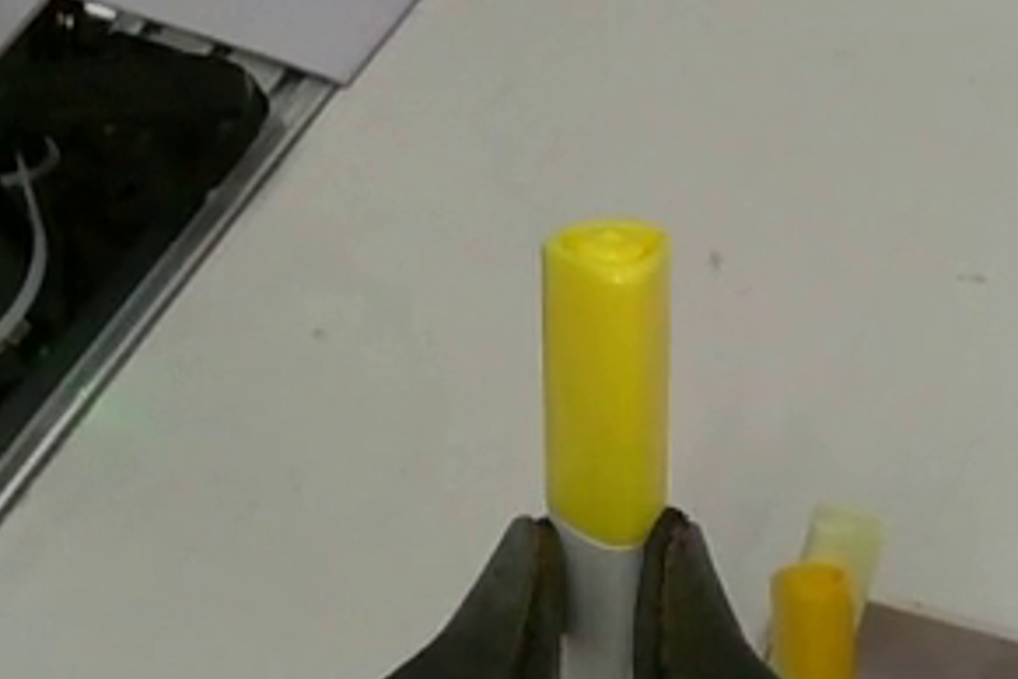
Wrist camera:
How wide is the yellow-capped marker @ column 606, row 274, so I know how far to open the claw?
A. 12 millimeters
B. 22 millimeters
A
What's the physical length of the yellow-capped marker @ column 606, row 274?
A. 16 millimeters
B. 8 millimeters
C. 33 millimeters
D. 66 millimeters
C
